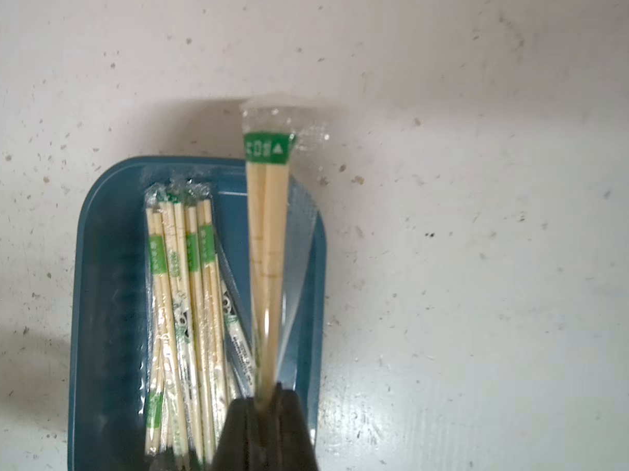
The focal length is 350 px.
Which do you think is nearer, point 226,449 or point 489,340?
point 226,449

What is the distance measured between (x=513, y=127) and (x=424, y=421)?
0.200 meters

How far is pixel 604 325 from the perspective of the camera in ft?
0.865

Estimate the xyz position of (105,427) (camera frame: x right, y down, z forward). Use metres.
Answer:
(-0.159, 0.137, 0.245)

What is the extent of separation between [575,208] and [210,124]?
0.259 m

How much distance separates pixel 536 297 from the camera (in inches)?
10.39

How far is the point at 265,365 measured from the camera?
92mm

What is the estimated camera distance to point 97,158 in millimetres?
266

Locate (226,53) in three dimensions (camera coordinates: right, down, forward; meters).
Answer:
(-0.070, -0.134, 0.261)

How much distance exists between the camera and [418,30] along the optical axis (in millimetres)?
259

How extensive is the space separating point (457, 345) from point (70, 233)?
31.7cm

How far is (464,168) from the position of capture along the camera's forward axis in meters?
0.261

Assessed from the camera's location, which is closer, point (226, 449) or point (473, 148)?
point (226, 449)

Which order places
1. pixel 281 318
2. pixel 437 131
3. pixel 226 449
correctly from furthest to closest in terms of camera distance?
pixel 437 131 > pixel 281 318 > pixel 226 449

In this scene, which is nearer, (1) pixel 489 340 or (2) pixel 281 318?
(2) pixel 281 318

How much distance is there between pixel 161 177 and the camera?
0.231m

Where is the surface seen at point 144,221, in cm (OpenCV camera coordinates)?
(-13.6, -1.0, 25.6)

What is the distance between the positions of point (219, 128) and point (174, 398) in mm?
203

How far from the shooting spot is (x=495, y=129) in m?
0.260

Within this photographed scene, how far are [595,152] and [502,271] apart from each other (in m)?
0.093

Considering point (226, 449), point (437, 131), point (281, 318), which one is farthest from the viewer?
point (437, 131)

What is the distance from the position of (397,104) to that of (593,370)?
0.686 feet

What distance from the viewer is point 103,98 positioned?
0.264 metres
